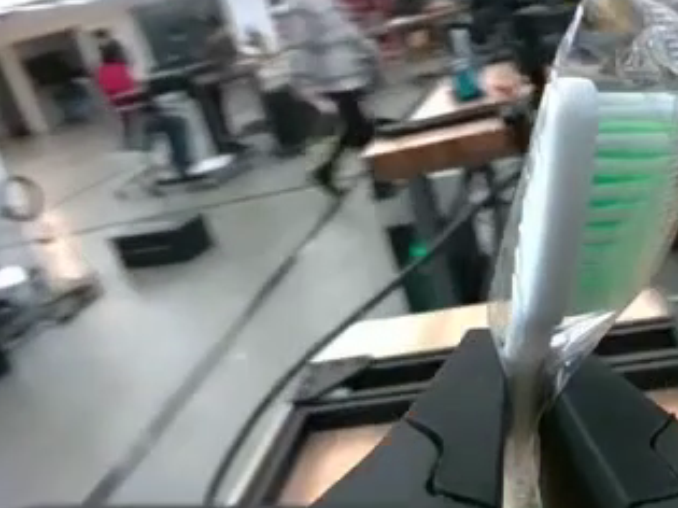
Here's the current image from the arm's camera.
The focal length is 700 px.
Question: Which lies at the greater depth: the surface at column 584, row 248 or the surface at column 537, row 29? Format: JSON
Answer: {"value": "surface at column 537, row 29"}

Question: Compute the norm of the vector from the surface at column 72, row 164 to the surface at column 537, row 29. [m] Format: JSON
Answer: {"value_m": 3.96}

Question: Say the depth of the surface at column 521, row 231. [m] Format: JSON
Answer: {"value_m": 0.08}

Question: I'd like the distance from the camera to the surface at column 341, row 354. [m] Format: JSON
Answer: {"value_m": 0.68}

